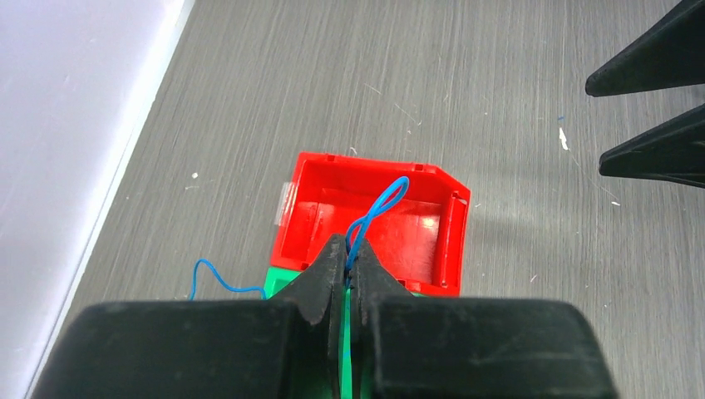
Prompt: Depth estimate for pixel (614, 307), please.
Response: 355 millimetres

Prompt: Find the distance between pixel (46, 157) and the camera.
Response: 412 millimetres

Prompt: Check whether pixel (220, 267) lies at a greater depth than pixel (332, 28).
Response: Nope

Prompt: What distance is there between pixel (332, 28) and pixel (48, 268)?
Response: 481 millimetres

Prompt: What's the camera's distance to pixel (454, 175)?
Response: 422 millimetres

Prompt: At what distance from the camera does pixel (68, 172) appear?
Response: 438 millimetres

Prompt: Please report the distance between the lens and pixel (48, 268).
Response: 429 millimetres

